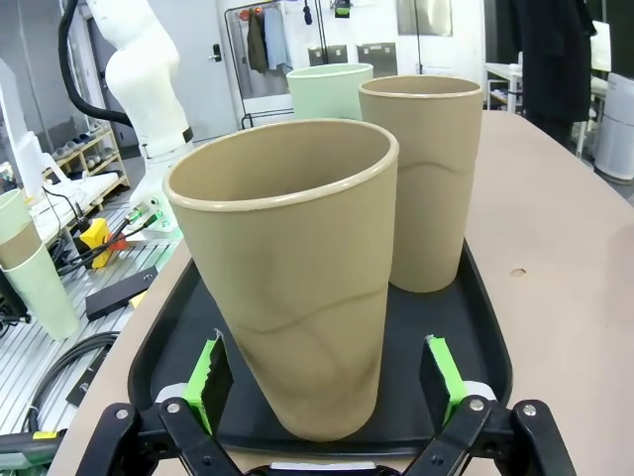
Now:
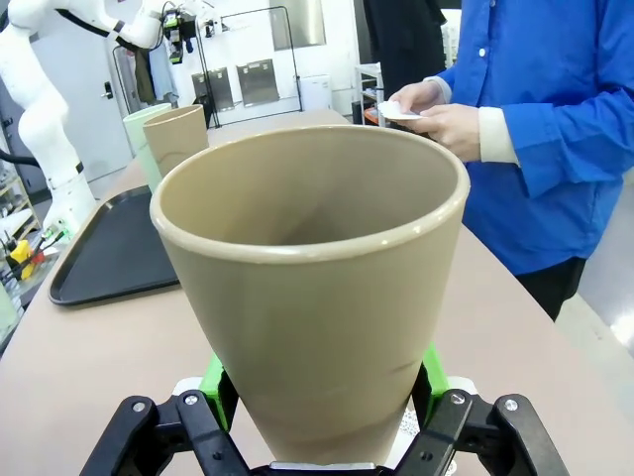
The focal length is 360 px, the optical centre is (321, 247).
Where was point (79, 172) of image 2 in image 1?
[187, 140]
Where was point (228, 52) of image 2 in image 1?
[349, 29]
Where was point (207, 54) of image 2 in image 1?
[326, 28]
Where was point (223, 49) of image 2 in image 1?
[344, 25]
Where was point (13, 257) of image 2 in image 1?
[83, 240]
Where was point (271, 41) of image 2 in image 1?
[396, 24]
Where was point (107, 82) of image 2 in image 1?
[216, 44]
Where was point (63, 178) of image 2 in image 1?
[164, 146]
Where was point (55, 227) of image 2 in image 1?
[146, 207]
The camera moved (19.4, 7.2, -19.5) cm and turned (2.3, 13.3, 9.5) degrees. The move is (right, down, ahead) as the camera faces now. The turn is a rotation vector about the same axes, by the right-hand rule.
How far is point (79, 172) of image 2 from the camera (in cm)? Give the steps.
Same point in image 1: (187, 140)
Lens distortion: too large to triangulate
Depth by eye ≈ 78.8 cm
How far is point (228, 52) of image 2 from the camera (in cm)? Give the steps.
Same point in image 1: (349, 29)
Lens distortion: too large to triangulate
Depth by eye ≈ 350.9 cm
